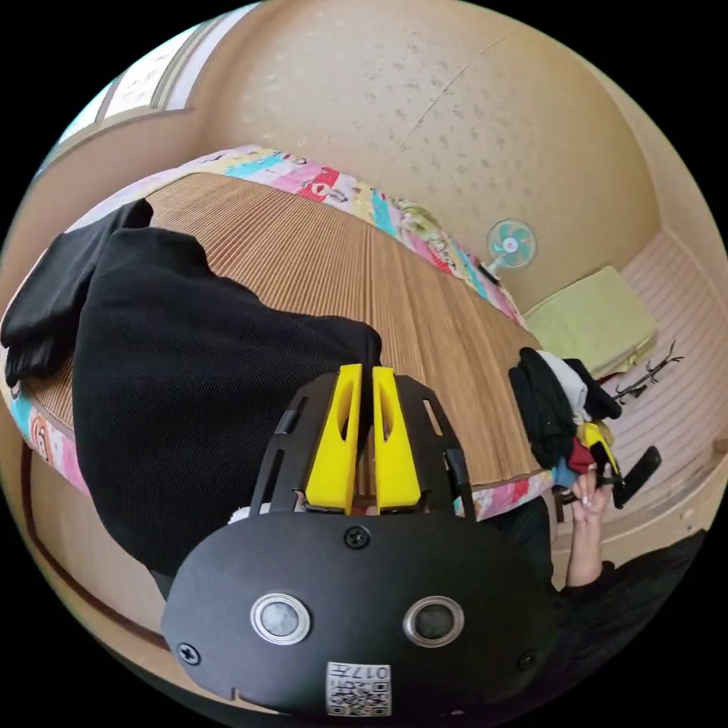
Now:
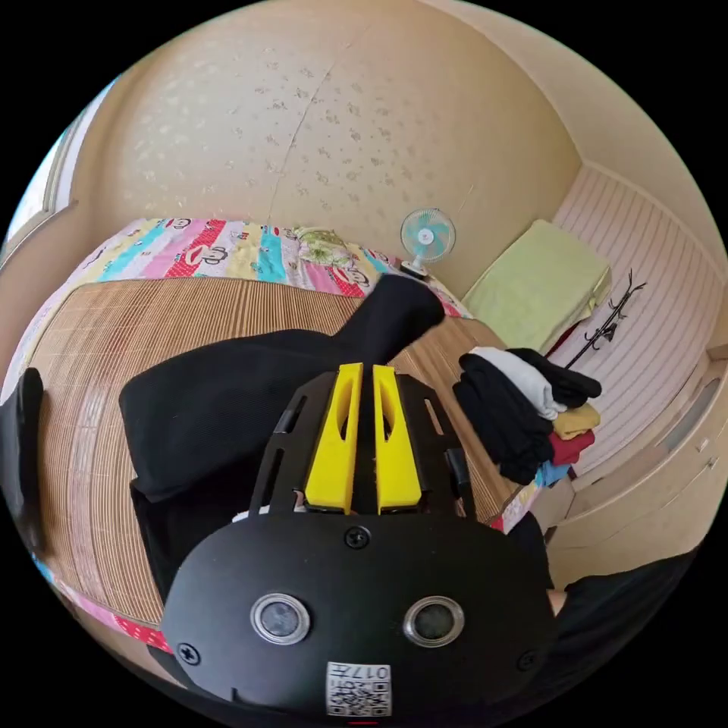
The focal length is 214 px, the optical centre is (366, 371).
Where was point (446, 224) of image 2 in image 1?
[530, 240]
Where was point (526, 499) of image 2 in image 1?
[543, 480]
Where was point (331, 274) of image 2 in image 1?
[427, 248]
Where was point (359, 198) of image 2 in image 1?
[462, 192]
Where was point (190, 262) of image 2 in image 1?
[317, 192]
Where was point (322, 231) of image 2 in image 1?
[424, 210]
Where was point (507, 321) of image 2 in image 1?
[554, 347]
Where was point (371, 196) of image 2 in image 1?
[473, 194]
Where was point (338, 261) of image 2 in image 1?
[434, 240]
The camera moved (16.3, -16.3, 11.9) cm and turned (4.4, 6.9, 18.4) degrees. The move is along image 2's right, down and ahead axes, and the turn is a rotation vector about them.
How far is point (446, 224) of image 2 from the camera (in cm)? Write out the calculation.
Same point in image 1: (530, 240)
Lens distortion: too large to triangulate
Depth by eye ≈ 112.4 cm
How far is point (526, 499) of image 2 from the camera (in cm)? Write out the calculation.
Same point in image 1: (543, 480)
Lens distortion: too large to triangulate
Depth by eye ≈ 46.2 cm
